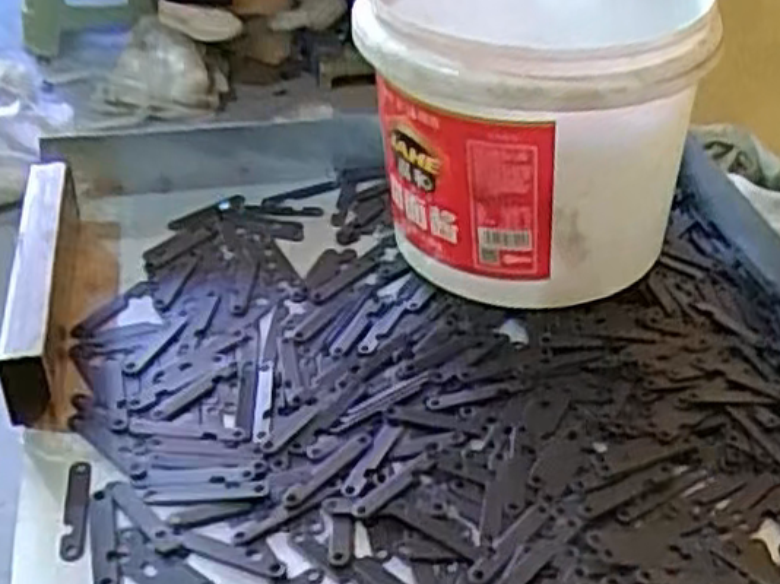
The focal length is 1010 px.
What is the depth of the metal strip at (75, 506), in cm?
41.6
